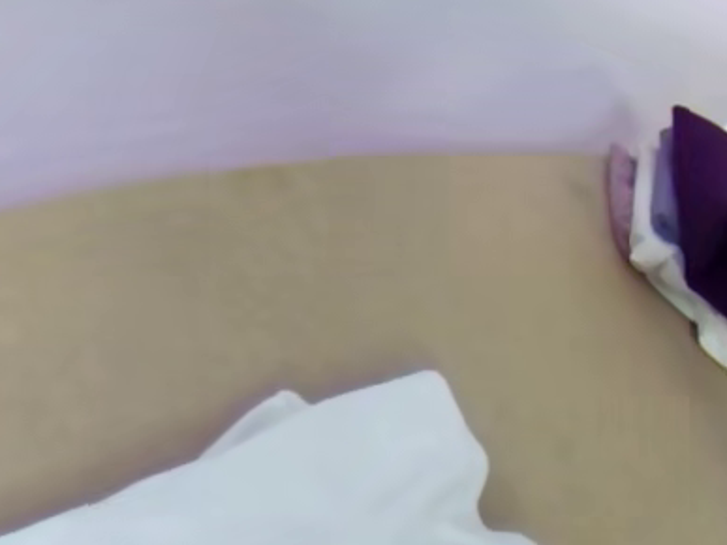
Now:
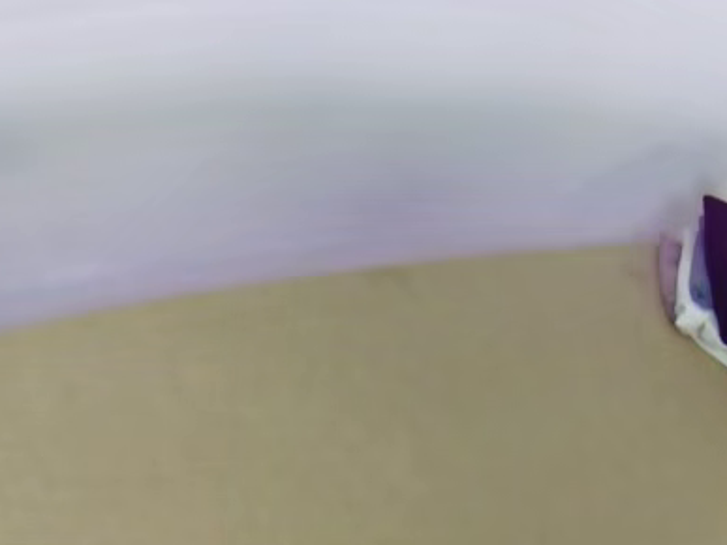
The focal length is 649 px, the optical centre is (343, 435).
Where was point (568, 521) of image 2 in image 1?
[494, 523]
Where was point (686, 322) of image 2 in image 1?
[643, 257]
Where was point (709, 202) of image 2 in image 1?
[681, 114]
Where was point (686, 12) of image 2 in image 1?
out of view
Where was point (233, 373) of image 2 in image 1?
[39, 328]
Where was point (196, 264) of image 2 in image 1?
[13, 164]
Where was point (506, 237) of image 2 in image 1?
[420, 132]
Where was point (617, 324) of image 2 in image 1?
[559, 253]
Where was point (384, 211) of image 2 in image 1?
[266, 93]
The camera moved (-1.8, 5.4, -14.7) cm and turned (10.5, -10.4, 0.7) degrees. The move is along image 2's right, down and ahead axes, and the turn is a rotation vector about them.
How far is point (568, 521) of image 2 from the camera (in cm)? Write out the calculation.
Match in image 1: (494, 523)
Lens distortion: too large to triangulate
Estimated depth ~ 50.7 cm
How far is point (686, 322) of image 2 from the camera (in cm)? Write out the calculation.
Match in image 1: (643, 257)
Lens distortion: too large to triangulate
Estimated depth ~ 62.1 cm
